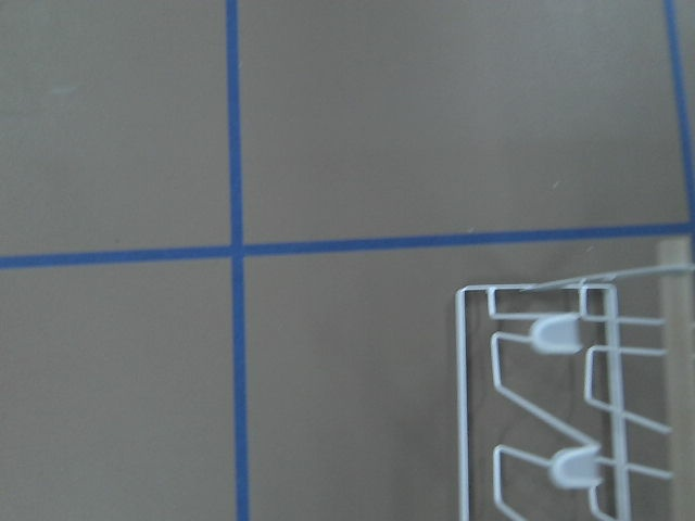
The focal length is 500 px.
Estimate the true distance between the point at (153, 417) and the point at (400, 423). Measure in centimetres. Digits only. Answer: 20.5
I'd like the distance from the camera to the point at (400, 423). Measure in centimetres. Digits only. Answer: 42.9
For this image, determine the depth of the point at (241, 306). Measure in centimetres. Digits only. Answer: 43.3
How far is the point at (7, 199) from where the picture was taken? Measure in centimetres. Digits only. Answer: 43.3
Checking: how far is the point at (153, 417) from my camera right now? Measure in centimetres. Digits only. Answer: 41.6
